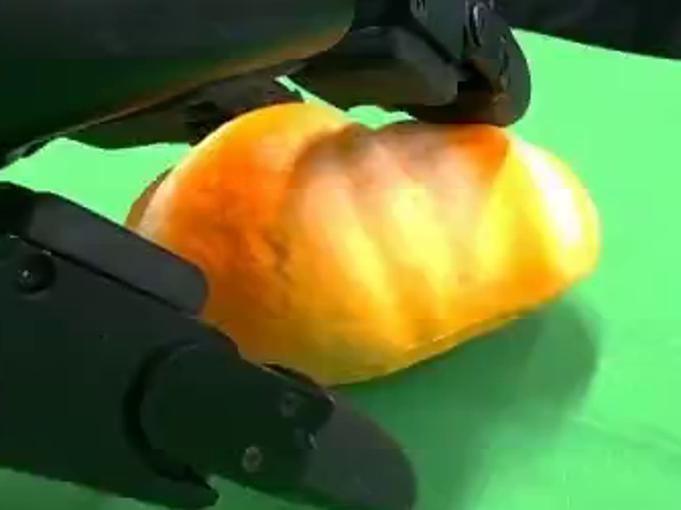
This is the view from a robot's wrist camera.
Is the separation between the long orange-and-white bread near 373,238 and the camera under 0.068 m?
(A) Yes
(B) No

(B) No

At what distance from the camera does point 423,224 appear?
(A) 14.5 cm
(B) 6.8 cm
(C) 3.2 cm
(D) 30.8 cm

(A) 14.5 cm

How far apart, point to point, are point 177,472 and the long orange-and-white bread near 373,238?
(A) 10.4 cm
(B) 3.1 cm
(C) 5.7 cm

(C) 5.7 cm

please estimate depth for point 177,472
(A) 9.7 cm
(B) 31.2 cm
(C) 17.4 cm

(A) 9.7 cm

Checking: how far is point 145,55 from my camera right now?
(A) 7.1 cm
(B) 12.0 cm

(A) 7.1 cm

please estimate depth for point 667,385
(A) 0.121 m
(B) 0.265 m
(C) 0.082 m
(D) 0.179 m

(D) 0.179 m

